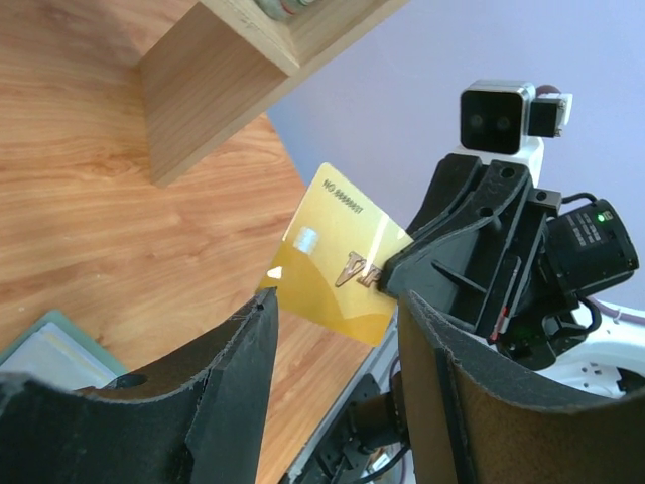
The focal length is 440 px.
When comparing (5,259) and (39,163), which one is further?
(39,163)

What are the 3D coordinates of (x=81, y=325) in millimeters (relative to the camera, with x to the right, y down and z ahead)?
(-191, 66, 350)

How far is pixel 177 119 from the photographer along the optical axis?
0.488 meters

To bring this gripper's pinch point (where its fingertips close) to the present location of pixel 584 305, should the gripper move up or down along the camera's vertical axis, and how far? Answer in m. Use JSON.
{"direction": "down", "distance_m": 0.037}

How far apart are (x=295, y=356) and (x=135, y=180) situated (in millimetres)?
279

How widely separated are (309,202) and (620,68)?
687 millimetres

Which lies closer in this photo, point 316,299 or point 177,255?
point 316,299

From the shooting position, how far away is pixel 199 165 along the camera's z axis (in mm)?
573

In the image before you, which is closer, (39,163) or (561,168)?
(39,163)

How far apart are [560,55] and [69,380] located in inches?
29.28

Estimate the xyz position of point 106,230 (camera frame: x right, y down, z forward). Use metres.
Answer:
(-0.200, -0.011, 0.411)

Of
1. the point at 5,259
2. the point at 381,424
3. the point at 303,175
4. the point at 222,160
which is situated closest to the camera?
the point at 5,259

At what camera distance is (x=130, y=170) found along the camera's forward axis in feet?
1.544

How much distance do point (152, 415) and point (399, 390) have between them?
523 mm

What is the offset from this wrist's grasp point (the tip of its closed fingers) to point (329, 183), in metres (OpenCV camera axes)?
(-0.002, -0.040, 0.007)

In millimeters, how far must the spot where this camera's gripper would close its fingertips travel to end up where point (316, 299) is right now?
20

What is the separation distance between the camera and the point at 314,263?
16.3 centimetres

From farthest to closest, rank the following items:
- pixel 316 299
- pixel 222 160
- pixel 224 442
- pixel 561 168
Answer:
pixel 561 168, pixel 222 160, pixel 316 299, pixel 224 442

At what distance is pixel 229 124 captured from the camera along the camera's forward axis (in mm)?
436

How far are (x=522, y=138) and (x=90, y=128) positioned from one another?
0.409m

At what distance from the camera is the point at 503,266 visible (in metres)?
0.241

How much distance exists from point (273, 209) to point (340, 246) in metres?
0.518

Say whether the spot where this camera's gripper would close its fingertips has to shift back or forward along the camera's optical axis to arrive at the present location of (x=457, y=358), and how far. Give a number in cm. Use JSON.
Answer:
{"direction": "back", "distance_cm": 6.3}

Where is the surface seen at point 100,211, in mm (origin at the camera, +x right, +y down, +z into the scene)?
(-208, -29, 416)

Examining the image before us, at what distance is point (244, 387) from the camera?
0.094m

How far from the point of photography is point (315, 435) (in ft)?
1.694

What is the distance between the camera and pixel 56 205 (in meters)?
0.382
